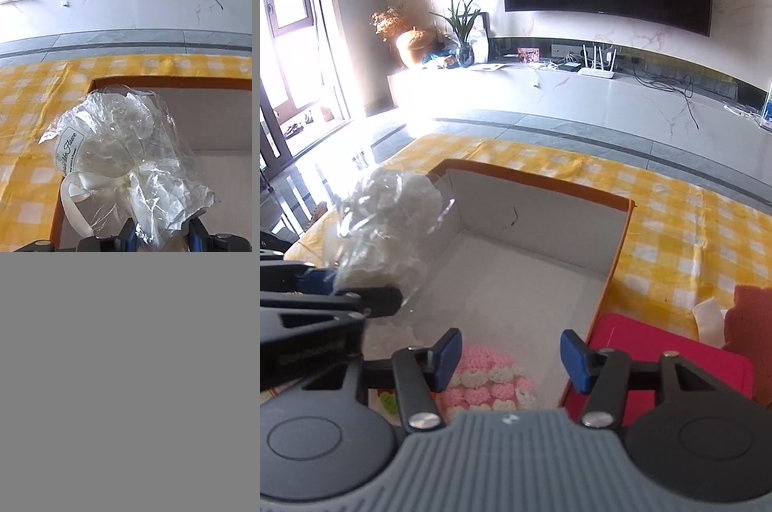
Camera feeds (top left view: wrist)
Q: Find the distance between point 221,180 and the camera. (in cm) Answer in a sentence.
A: Point 221,180 lies at roughly 31 cm from the camera.
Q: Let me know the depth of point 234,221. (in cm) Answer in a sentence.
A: The estimated depth of point 234,221 from the camera is 27 cm.
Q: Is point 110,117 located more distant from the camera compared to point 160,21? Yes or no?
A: No
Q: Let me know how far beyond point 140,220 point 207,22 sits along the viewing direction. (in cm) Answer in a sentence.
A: The depth gap between point 140,220 and the farther point 207,22 is 146 cm.
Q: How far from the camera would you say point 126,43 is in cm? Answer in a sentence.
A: From the look of it, point 126,43 is 153 cm from the camera.
